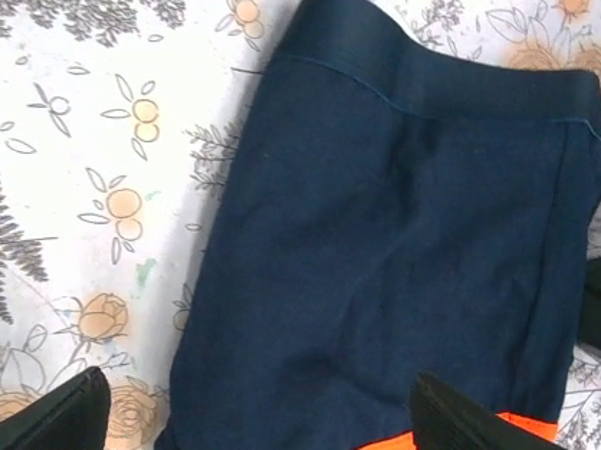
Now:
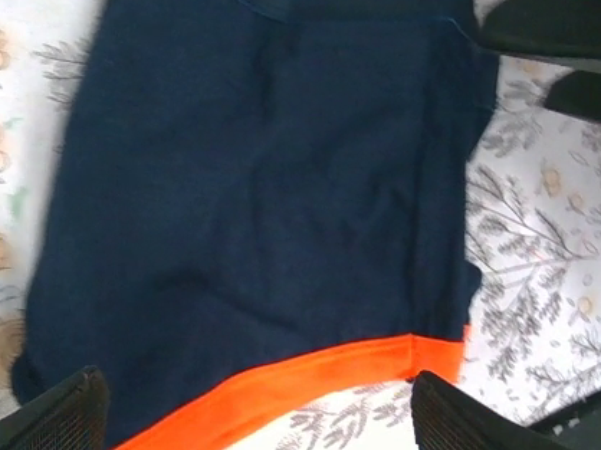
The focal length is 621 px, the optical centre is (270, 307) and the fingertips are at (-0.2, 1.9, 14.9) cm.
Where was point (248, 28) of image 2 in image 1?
[387, 123]
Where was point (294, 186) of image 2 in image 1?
[424, 277]
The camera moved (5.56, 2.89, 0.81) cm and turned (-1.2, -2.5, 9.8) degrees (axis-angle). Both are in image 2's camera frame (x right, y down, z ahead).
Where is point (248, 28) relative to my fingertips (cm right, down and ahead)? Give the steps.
Match in image 1: (387, 123)
Lens distortion: small
With the camera's turn undone = (387, 123) rotated by (1.2, 2.5, -9.8) degrees = (381, 87)
Shift in x = 381 - 248 = 133 px
Pixels from centre = 381 - 270 = 111 px
Depth = (focal length * move right - pixels from centre * move ahead) / shift = (621 * 5.56 - 111 * 0.81) / 133 = (3452.76 - 89.91) / 133 = 3362.85 / 133 = 25.3 cm
Right of the camera = (x - centre x) * depth / focal length = (248 - 270) * 25.3 / 621 = -0.9 cm
Down from the camera = (y - centre y) * depth / focal length = (28 - 307) * 25.3 / 621 = -11.4 cm
From the fingertips = (right, down, depth) - fingertips = (-0.9, -11.4, 25.3) - (-0.2, 1.9, 14.9) = (-0.7, -13.3, 10.4) cm
Is that point where the fingertips would close? no
